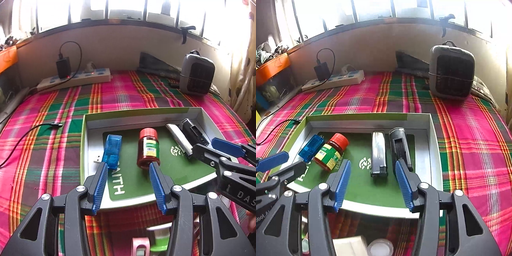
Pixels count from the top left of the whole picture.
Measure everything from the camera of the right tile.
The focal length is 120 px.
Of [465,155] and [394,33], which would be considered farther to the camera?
[394,33]

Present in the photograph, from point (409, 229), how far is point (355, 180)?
98mm

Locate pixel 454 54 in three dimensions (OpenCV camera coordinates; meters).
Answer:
(0.159, -0.161, 0.197)

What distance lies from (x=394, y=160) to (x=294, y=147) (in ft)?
0.61

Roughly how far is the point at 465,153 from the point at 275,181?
0.846 feet

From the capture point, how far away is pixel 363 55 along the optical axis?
406mm

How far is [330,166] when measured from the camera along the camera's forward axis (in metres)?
0.15

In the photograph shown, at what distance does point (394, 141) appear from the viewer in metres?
0.17

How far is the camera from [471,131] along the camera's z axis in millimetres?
199

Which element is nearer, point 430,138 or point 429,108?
point 430,138

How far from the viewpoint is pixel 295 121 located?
0.27 m

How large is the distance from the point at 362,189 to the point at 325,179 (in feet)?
0.20

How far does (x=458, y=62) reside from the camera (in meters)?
0.20

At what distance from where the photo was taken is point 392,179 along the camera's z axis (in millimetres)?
151

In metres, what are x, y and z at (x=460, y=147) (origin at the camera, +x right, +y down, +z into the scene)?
(0.131, 0.032, 0.176)

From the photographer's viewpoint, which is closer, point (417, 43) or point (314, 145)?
point (314, 145)

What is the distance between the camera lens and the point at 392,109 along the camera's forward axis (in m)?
0.26
